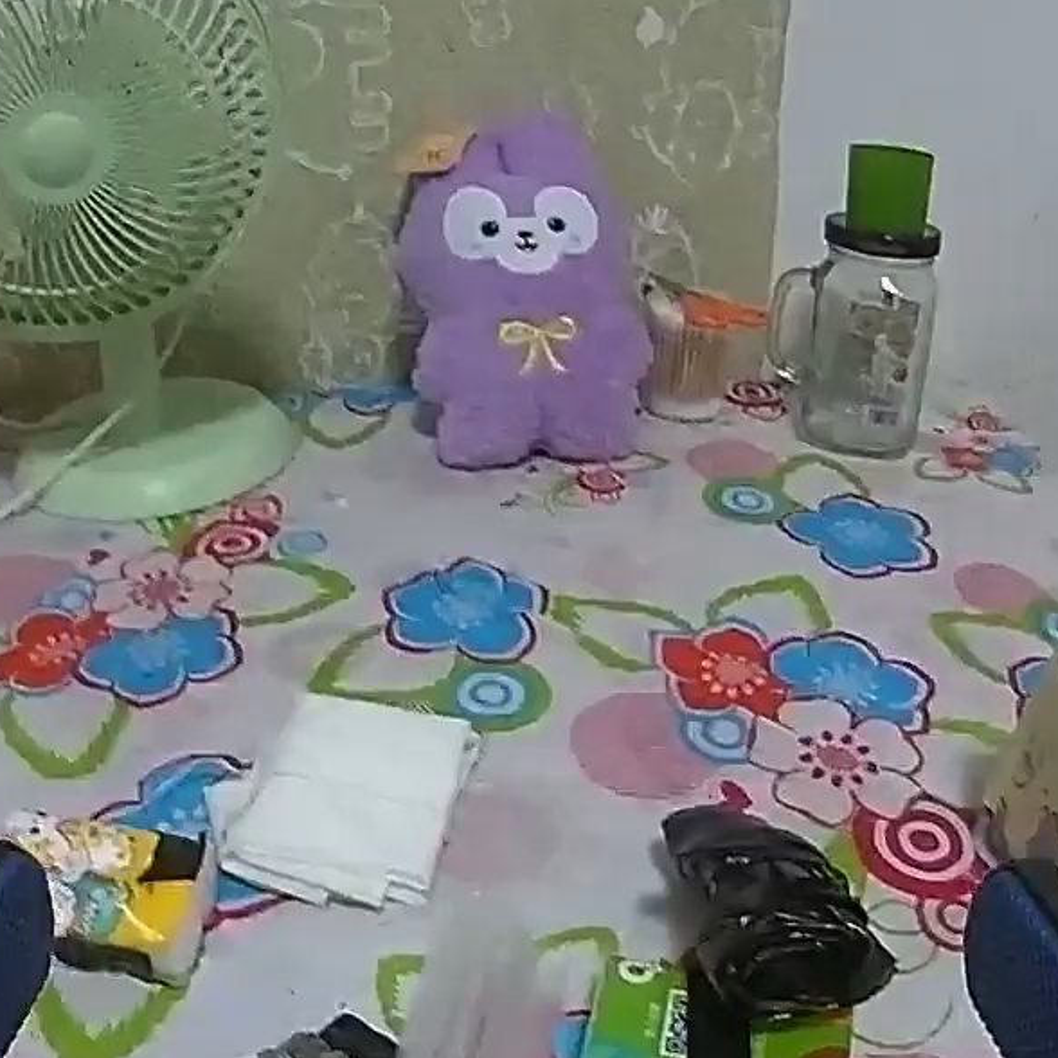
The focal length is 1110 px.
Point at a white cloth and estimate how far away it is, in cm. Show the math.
Position in the image: (348, 797)
Edge pixels: (236, 779), (446, 823)
Apparent size = √((446 - 236)² + (823 - 779)²) = 215 px
Actual size ≈ 7.4 cm
Distance = focal length · actual size / apparent size = 1110 · 7.4 / 215 = 38.2 cm
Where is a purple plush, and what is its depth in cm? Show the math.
Position in the image: (517, 245)
Edge pixels: (418, 306), (632, 278)
Apparent size = √((632 - 418)² + (306 - 278)²) = 216 px
Actual size ≈ 13.0 cm
Distance = focal length · actual size / apparent size = 1110 · 13.0 / 216 = 66.8 cm
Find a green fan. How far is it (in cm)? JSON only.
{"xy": [58, 107], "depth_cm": 44.3}
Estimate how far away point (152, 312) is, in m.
0.537
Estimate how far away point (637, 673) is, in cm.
46.6
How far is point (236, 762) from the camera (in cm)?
40.8
